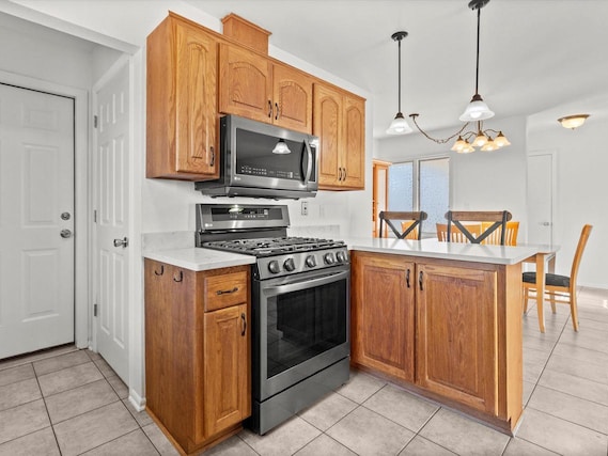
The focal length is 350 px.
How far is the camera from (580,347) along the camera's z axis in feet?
9.70

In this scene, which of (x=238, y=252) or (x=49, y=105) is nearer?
(x=238, y=252)

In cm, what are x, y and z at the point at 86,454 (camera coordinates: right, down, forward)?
(-100, 104, 156)

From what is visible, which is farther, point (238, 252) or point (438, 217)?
point (438, 217)

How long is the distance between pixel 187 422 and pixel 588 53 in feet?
13.3

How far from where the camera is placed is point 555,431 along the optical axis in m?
1.81

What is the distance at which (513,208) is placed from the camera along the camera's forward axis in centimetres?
508

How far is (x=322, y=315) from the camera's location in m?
2.06

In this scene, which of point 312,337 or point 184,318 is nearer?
point 184,318

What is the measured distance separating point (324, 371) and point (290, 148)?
4.60 feet

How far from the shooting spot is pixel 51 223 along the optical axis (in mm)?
2636

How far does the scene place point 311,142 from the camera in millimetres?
2432

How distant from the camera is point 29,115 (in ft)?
8.26

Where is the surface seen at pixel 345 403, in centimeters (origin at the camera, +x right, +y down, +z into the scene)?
(24, 102, 204)

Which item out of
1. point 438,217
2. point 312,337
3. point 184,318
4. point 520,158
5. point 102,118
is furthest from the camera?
point 438,217

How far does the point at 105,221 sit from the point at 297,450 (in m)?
1.93

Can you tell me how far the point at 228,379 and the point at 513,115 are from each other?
5.20 metres

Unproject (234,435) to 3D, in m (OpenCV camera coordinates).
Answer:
(-0.35, 1.03, 1.73)

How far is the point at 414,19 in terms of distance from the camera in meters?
2.45

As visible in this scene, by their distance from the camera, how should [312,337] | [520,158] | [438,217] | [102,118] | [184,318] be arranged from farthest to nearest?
[438,217] > [520,158] > [102,118] > [312,337] > [184,318]

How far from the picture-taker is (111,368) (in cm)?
238

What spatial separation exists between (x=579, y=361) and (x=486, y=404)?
56.6 inches

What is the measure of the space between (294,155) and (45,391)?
2.14 metres
